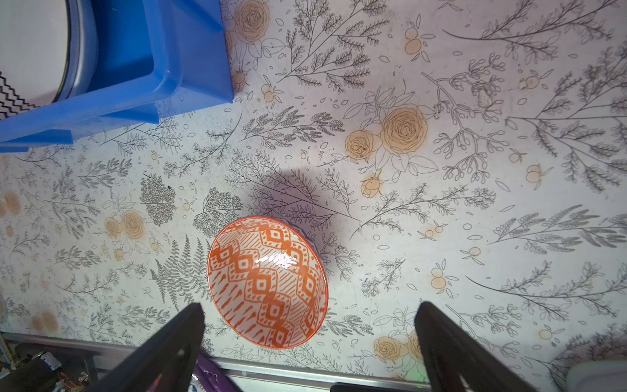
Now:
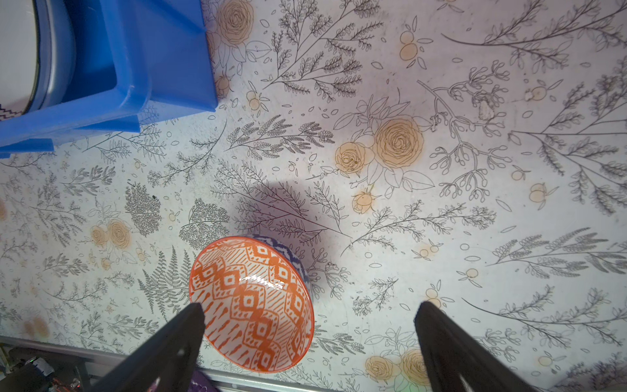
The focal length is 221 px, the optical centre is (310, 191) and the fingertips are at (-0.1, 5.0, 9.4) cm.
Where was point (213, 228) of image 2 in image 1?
[227, 215]
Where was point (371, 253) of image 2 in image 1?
[379, 235]
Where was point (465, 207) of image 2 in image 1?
[467, 189]
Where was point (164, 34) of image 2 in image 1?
[191, 29]
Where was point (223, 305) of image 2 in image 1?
[238, 287]
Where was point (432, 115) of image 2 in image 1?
[435, 104]
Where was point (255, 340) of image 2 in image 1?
[269, 320]
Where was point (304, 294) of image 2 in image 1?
[317, 275]
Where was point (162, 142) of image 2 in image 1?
[179, 134]
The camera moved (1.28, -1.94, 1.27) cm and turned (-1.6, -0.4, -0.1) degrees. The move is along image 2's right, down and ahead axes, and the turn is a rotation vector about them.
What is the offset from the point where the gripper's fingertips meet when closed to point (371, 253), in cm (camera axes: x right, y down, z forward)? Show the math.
Match in image 1: (379, 235)
Lens distortion: small
Without the rotation = (379, 235) rotated by (1.6, 0.4, 0.1) degrees = (380, 229)
Disparity in y = 229 - 253 = -24 px
Pixels from centre = 229 - 191 = 38 px
Depth = (focal length * move down - pixels from centre * move ahead) / disparity = (221 * (-1.94) - 38 * 1.27) / (-24) = (-428.74 - 48.26) / (-24) = -477 / (-24) = 19.9 cm
Right of the camera: about 5.6 cm
Down from the camera: about 5.2 cm
From the fingertips = (right, down, depth) - fingertips = (5.6, 5.2, 19.9) - (-0.1, 5.0, 9.4) = (5.7, 0.2, 10.5) cm
Between the fingers? no
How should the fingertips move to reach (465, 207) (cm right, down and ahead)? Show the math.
Match in image 1: (467, 189)
Lens distortion: small
Without the rotation = (467, 189) rotated by (1.6, 0.4, 0.1) degrees = (469, 183)
Disparity in y = 183 - 207 = -24 px
Pixels from centre = 183 - 191 = -8 px
Depth = (focal length * move down - pixels from centre * move ahead) / disparity = (221 * (-1.94) - (-8) * 1.27) / (-24) = (-428.74 - (-10.16)) / (-24) = -418.58 / (-24) = 17.4 cm
Right of the camera = (x - centre x) * depth / focal length = (465 - 310) * 17.4 / 221 = 12.2 cm
Down from the camera = (y - centre y) * depth / focal length = (207 - 191) * 17.4 / 221 = 1.3 cm
From the fingertips = (right, down, depth) - fingertips = (12.2, 1.3, 17.4) - (-0.1, 5.0, 9.4) = (12.3, -3.7, 8.0) cm
Between the fingers? no
